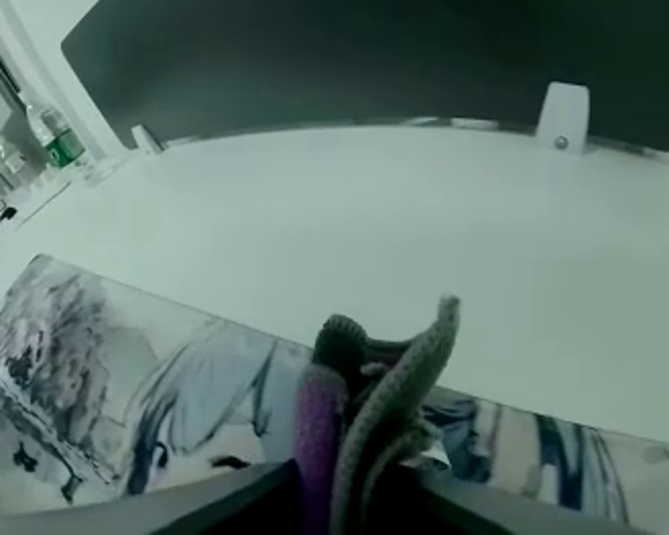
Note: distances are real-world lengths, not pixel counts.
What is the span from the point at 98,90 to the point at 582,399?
70.5 cm

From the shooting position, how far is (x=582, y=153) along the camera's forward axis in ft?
0.736

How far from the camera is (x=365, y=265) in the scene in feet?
0.628

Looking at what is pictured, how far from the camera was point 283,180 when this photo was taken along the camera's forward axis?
29.3cm

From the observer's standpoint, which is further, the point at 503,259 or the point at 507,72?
the point at 507,72

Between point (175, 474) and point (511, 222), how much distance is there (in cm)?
24.8

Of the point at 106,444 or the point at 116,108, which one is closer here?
the point at 106,444

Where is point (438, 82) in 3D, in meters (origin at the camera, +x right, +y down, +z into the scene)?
(0.091, -0.169, 0.256)

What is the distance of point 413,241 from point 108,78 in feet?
1.764

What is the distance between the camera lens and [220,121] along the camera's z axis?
39.9cm

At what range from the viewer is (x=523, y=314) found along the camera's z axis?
14.2 centimetres

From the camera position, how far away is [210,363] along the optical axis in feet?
0.553

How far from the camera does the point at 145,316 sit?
0.212m

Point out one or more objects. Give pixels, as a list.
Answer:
- cloth (375, 383)

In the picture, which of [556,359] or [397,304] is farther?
[397,304]

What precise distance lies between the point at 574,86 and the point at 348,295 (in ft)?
0.810

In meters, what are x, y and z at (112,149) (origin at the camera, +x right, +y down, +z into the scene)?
(-0.614, -0.347, 0.749)

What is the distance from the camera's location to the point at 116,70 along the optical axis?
0.380 metres
